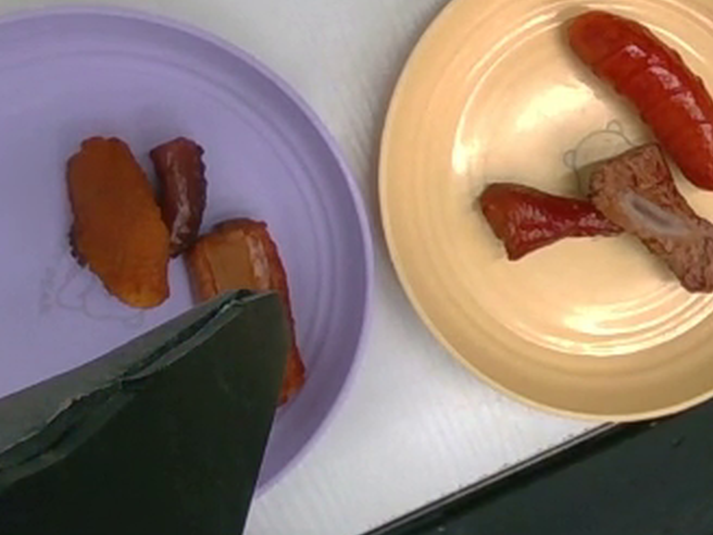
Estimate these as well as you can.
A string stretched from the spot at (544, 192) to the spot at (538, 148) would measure 2.0 centimetres.
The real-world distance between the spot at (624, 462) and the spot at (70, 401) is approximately 35.1 centimetres.
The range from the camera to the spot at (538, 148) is 38.9 centimetres.
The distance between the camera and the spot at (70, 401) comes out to 10.5 centimetres.
